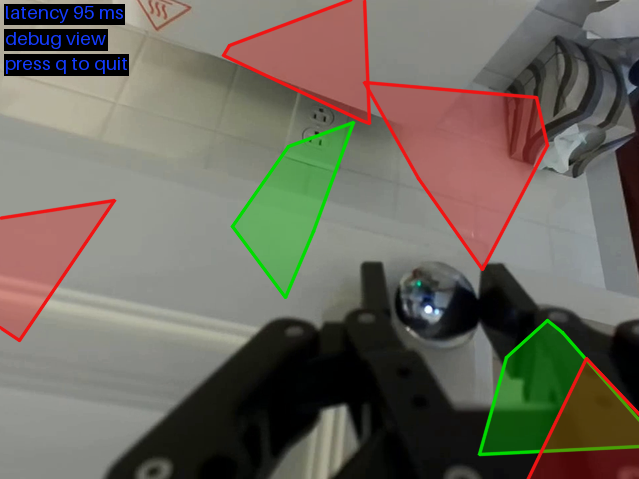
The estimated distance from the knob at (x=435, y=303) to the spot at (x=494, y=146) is 58.9 cm.
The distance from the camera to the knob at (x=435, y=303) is 16.7 cm.
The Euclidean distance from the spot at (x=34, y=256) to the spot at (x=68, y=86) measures 47.7 cm.
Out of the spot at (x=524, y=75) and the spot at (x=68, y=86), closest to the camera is the spot at (x=68, y=86).
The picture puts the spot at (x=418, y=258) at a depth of 19.5 cm.
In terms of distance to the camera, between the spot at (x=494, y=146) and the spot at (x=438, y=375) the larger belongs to the spot at (x=494, y=146).
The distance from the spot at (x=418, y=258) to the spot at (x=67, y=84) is 51.9 cm.
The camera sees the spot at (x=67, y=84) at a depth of 56.2 cm.
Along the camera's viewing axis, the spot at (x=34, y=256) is 16.0 cm out.
